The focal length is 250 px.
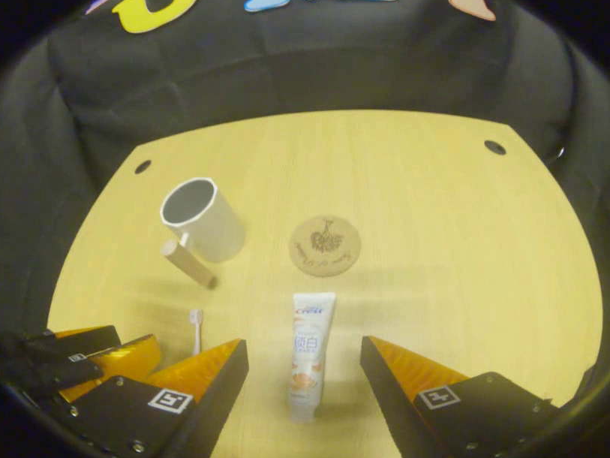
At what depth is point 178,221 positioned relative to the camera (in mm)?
272

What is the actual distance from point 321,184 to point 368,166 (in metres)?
0.093

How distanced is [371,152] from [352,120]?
160 millimetres

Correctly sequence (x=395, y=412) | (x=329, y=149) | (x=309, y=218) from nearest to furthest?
(x=395, y=412)
(x=309, y=218)
(x=329, y=149)

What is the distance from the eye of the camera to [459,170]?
1.197 feet

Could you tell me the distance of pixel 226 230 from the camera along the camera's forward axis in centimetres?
28.3

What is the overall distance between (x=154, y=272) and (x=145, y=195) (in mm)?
252

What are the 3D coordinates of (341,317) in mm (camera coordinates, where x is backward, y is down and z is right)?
(-245, 105, 40)

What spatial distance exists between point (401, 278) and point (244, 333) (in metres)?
0.192

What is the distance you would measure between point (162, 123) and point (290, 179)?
26.16 inches

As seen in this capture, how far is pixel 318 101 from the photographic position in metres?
0.616

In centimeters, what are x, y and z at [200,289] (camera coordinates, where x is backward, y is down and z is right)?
(-28.9, 8.5, -13.4)

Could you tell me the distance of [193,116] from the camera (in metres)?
0.694

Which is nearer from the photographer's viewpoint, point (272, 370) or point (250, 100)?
point (272, 370)

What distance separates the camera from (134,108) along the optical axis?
0.607 meters

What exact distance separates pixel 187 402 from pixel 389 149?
0.479 metres

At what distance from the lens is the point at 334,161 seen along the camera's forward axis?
1.374 ft

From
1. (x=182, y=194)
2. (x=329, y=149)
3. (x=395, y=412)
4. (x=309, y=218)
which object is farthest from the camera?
(x=329, y=149)

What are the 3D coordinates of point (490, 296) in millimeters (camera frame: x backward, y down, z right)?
(-224, 83, 223)

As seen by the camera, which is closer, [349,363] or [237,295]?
[349,363]

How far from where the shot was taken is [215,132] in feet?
1.953

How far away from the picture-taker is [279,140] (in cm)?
50.0

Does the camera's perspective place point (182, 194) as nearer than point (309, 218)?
Yes
